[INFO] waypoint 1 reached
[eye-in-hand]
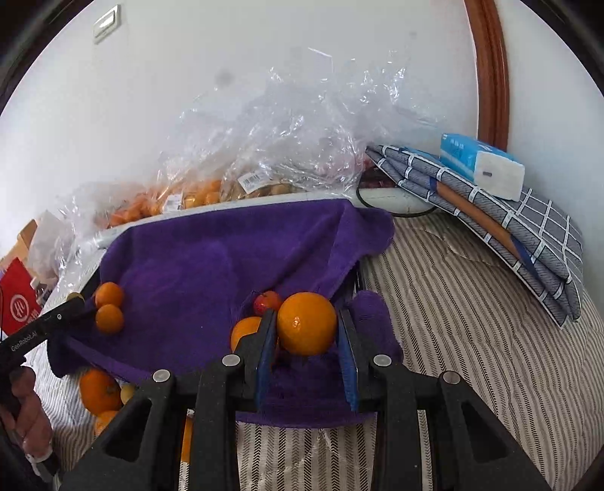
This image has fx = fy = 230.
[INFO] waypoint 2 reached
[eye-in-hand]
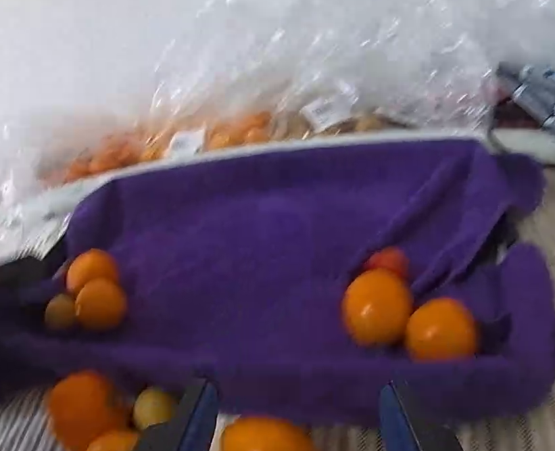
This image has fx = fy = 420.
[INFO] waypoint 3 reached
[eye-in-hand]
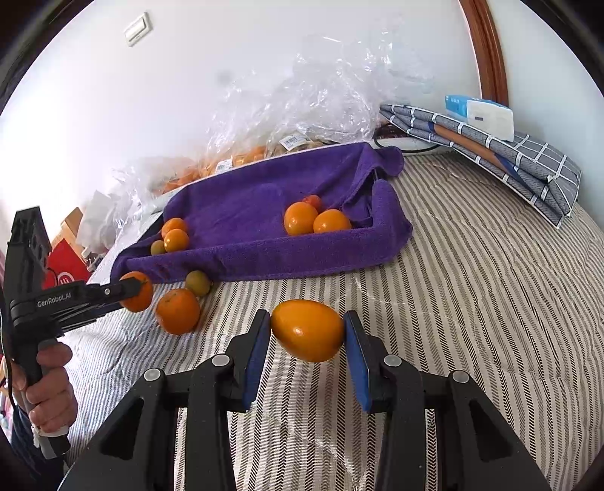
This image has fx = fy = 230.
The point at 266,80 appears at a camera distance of 390 mm.
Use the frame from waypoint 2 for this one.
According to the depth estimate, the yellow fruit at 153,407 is 171 mm from the camera.
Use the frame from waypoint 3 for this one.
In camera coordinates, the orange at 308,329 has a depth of 102 mm.
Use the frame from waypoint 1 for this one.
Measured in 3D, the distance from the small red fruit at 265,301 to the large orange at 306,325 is 71 mm.
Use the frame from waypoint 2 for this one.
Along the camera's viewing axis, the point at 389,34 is 364 mm out.
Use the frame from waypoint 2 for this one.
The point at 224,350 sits 211 mm from the camera.
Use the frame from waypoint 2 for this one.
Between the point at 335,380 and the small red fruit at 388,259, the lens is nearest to the point at 335,380.
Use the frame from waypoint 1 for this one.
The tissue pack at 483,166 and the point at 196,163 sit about 444 mm from each other.
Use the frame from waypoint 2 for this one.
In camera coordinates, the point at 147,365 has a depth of 175 mm.
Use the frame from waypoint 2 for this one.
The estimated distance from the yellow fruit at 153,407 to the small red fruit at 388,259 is 139 mm.
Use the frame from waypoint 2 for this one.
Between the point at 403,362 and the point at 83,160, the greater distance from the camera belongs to the point at 83,160.
